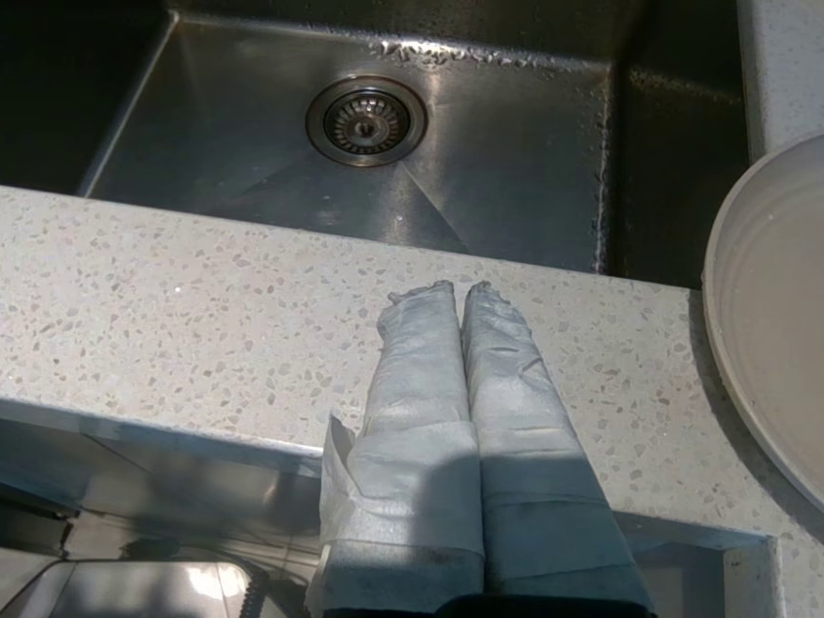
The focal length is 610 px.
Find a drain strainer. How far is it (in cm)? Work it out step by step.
Position in the image: (367, 118)
Endpoints: (306, 121), (425, 121)
Size in pixels = 425 - 306 = 119 px
Physical size: about 11.7 cm
Distance from the camera = focal length * physical size / size in pixels = 610 * 11.7 / 119 = 60.0 cm
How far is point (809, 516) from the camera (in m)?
0.222
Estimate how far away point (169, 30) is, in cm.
65.4
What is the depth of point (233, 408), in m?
0.241
